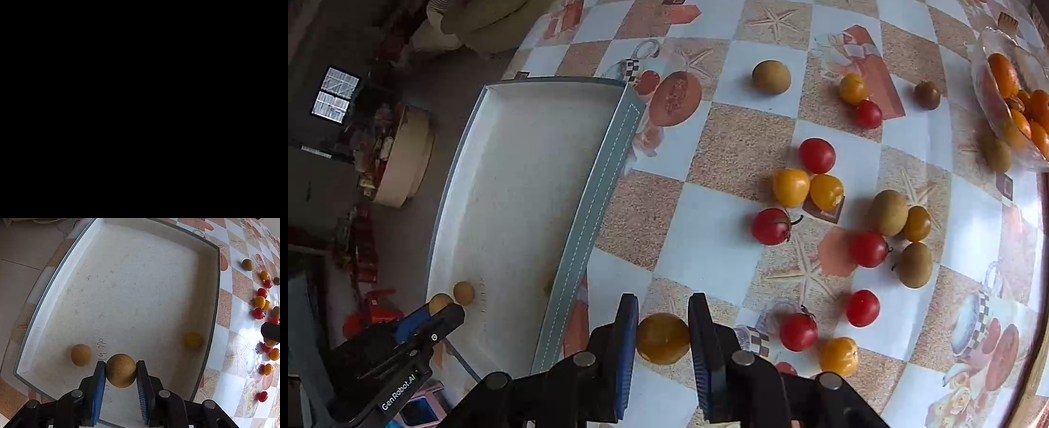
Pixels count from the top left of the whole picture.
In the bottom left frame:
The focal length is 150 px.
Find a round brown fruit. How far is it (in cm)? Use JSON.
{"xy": [121, 374], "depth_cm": 10.3}
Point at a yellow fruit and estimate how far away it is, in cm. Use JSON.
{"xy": [193, 340], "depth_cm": 17.2}
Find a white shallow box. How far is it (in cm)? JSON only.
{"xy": [144, 277], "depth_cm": 20.5}
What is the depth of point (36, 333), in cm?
17.7
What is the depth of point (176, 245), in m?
0.22
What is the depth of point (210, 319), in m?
0.17
